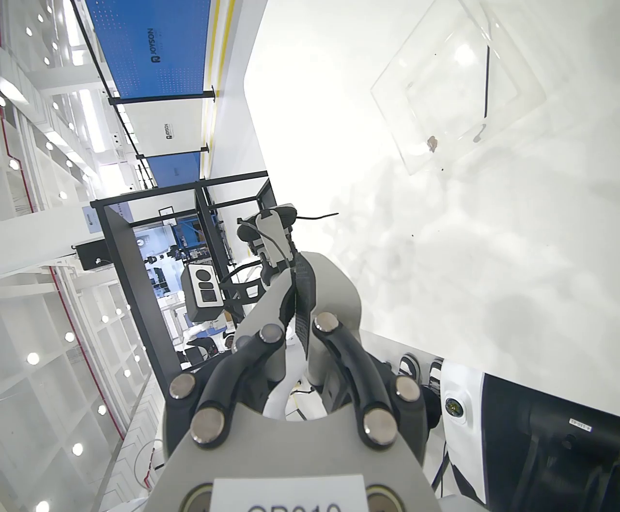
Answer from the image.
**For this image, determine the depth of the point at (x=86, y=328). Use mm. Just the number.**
3532

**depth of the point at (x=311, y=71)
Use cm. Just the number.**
34.5

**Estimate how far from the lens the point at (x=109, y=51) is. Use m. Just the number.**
1.724

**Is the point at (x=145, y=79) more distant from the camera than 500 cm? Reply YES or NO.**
NO.

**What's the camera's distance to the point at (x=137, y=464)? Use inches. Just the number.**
132.4

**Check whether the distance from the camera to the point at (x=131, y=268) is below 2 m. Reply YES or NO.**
YES.

